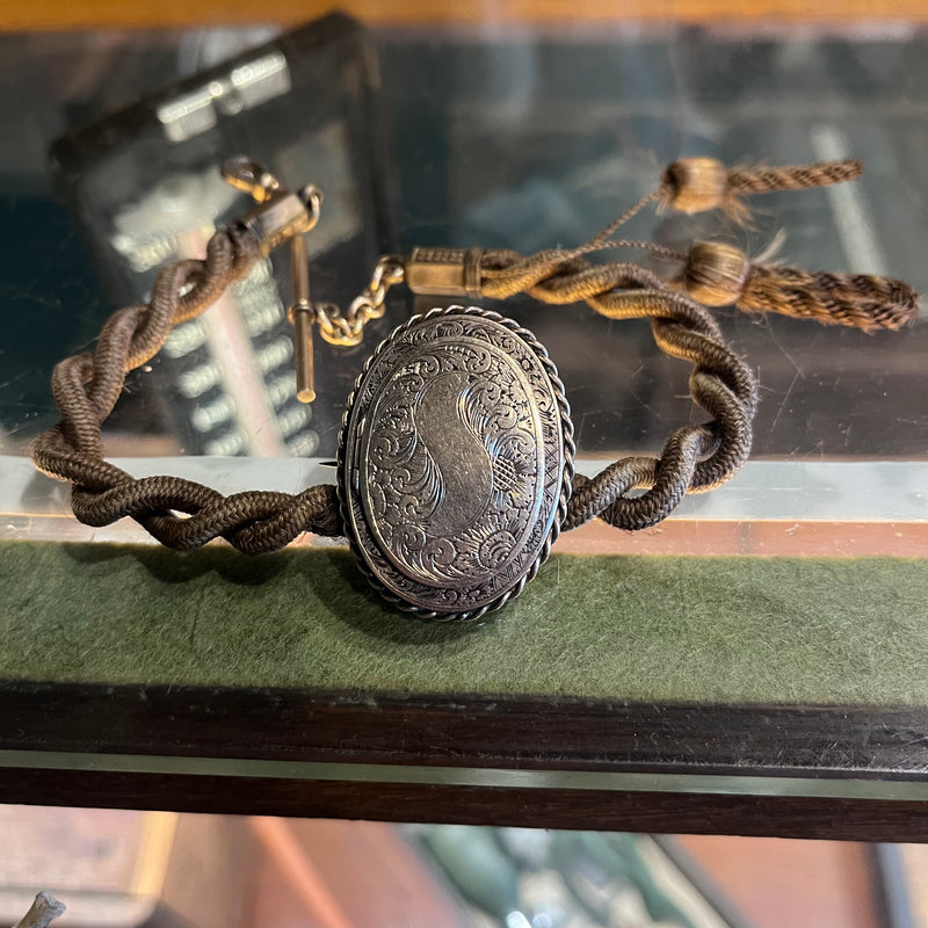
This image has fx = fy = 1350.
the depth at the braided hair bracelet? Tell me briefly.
Looks like 19.7 cm.

